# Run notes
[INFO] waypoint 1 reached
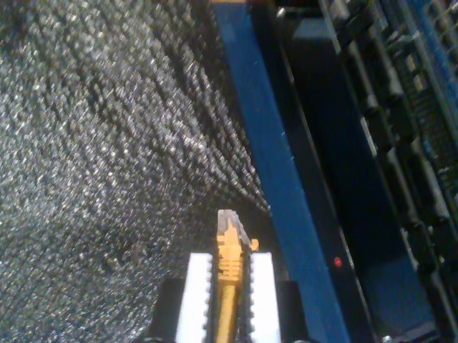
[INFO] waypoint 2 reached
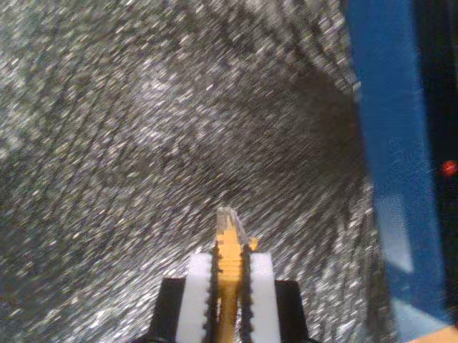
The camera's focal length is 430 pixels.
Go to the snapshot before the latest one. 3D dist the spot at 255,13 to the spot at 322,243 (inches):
12.2
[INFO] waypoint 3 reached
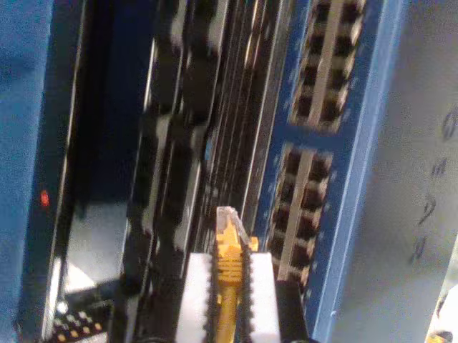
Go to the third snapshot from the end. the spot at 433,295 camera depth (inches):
15.1
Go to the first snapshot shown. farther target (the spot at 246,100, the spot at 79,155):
spot at 246,100
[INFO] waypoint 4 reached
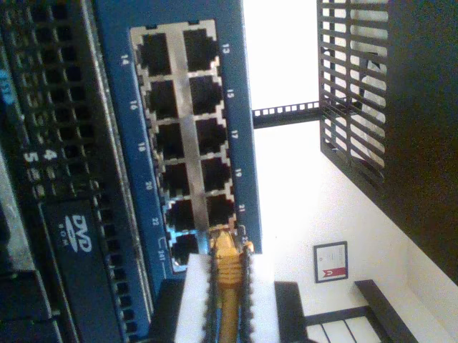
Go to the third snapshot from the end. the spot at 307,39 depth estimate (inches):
11.0
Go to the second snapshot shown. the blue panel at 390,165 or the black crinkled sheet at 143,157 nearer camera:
black crinkled sheet
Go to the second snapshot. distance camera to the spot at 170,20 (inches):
10.1
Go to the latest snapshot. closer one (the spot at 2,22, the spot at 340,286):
spot at 2,22
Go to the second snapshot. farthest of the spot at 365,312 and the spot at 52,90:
spot at 365,312
